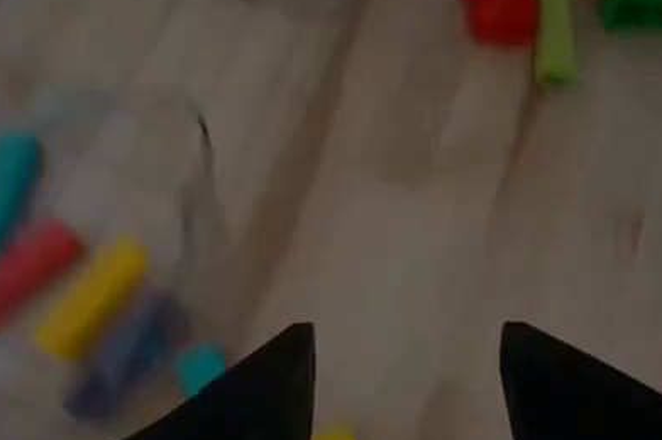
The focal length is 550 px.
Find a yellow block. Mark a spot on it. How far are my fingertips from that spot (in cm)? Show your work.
Where the fingertips would meet: at (415, 353), depth ≈ 11.0 cm
Yellow block: at (107, 283), depth ≈ 30.5 cm
Forward = object depth - fingertip depth = 30.5 - 11.0 = 19.5 cm
Right of the fingertips ≈ -15.4 cm
Down from the fingertips ≈ -0.4 cm
Total distance = √(forward² + right² + down²) = √(19.5² + (-15.4)² + (-0.4)²) = 24.9 cm
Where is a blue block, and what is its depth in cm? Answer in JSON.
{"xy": [0, 190], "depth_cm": 31.7}
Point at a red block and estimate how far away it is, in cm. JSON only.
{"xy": [43, 253], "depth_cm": 31.0}
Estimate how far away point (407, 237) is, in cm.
33.8
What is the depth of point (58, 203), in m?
0.336
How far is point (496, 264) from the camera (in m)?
0.336
